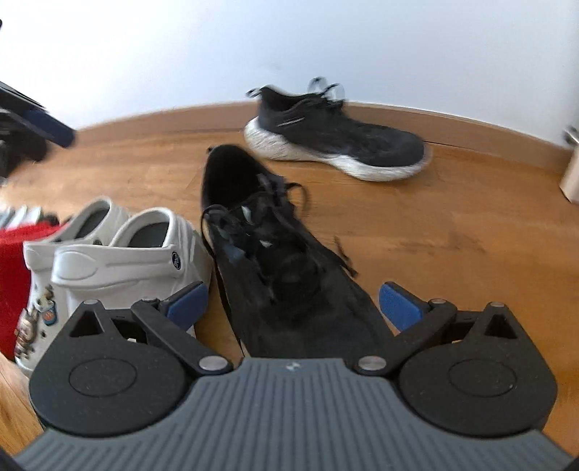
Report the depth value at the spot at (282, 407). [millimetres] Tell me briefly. About 48 millimetres.
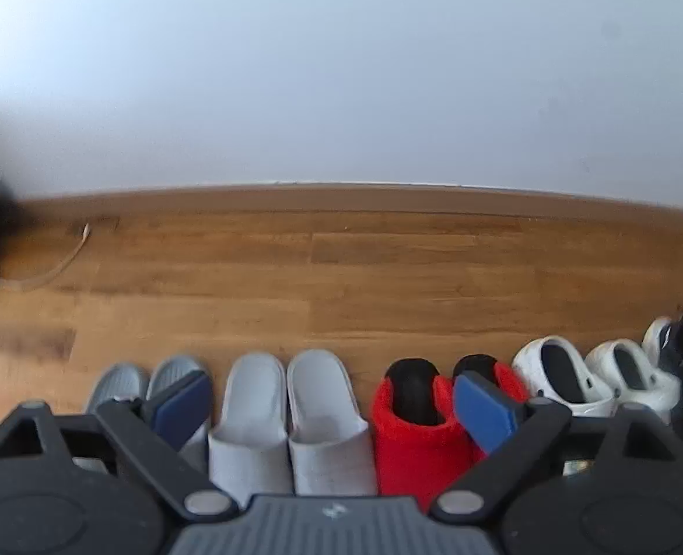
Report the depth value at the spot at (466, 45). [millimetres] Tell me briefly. About 536 millimetres.
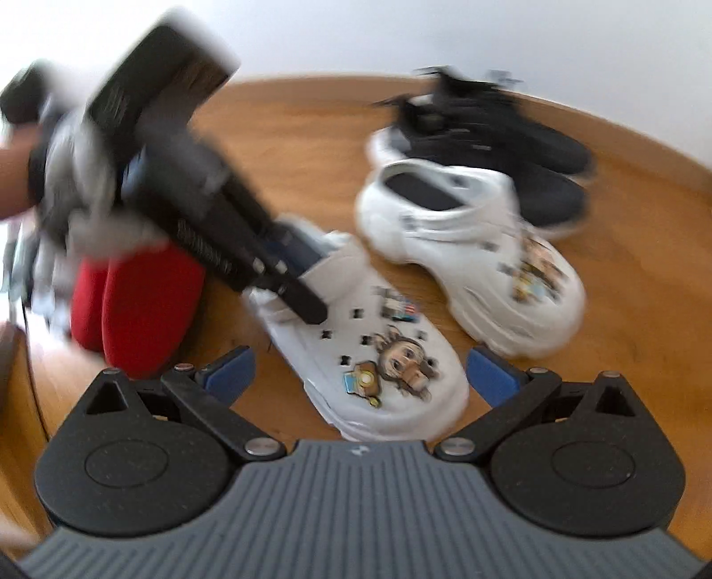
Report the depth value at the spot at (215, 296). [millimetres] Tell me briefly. About 298 millimetres.
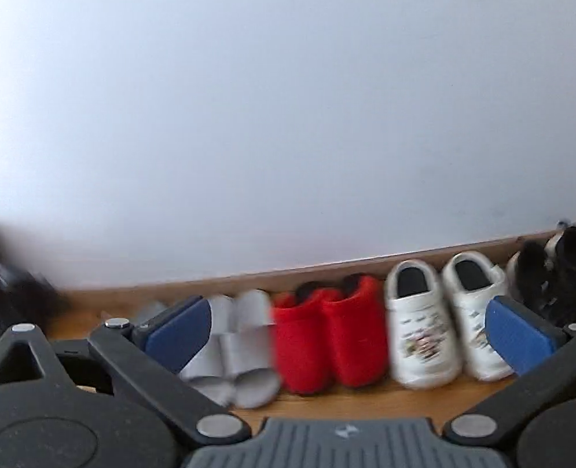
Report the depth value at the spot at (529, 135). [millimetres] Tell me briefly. About 579 millimetres.
